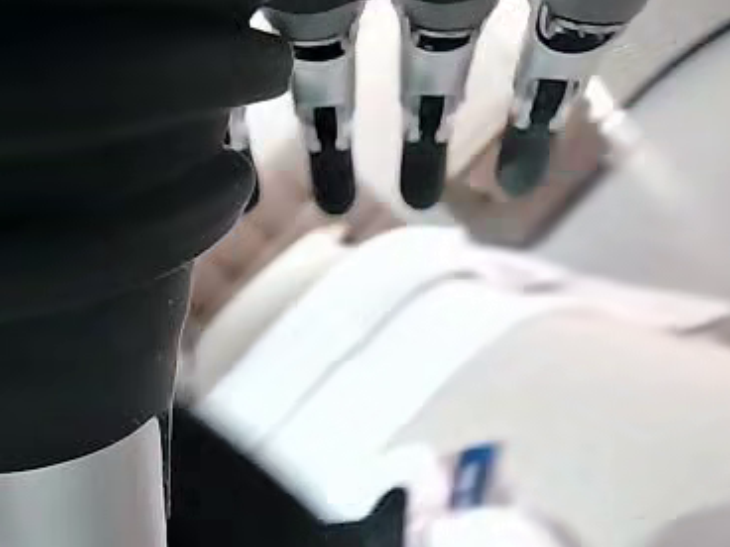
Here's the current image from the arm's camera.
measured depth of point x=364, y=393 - 0.839 m.
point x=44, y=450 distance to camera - 0.073 m.
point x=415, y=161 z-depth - 0.165 m.
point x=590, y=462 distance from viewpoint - 0.455 m.
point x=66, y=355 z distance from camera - 0.067 m.
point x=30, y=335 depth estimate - 0.064 m.
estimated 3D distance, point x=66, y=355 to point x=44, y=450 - 0.015 m.
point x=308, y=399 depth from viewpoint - 0.977 m.
